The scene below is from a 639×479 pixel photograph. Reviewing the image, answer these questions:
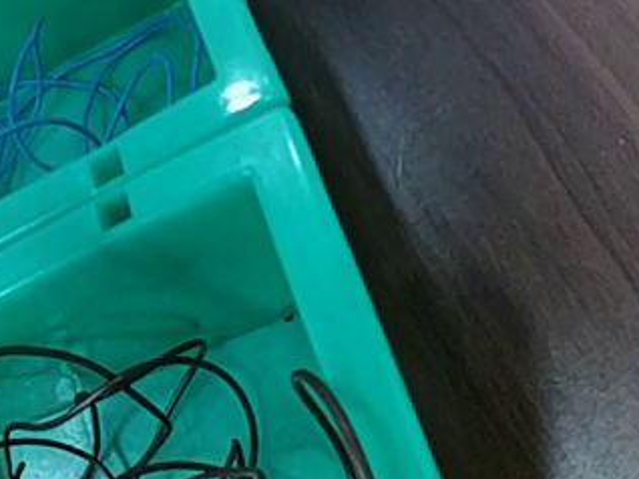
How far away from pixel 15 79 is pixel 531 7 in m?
0.175

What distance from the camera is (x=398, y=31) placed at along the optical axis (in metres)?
0.203

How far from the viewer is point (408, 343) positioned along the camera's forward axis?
0.175 metres

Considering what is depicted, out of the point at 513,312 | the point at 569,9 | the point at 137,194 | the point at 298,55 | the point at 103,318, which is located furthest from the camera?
the point at 298,55

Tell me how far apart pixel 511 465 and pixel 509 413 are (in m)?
0.013

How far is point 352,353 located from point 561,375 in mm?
87

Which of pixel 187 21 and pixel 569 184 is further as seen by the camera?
pixel 187 21

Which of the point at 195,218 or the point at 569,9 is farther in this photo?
the point at 569,9

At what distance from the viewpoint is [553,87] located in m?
0.184

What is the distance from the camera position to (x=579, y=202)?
0.173m

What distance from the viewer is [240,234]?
0.416 feet

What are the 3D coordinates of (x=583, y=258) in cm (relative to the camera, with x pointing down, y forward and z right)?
(0.5, 16.8, 6.9)

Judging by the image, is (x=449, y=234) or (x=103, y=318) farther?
(x=449, y=234)

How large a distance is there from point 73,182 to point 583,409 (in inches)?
5.05

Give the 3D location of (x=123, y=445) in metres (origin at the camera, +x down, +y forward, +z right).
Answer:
(0.058, 0.181, -0.055)

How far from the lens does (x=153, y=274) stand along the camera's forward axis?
12.9 cm

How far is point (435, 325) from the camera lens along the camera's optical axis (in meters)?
0.174

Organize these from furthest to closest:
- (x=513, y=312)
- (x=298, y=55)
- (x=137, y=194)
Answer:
(x=298, y=55), (x=513, y=312), (x=137, y=194)

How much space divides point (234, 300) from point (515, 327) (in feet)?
0.233

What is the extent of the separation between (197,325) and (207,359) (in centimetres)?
2.1

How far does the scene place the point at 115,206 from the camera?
11.8cm

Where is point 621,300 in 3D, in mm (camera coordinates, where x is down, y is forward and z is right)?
(16, 163, 77)

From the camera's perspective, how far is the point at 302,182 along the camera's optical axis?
0.349 ft
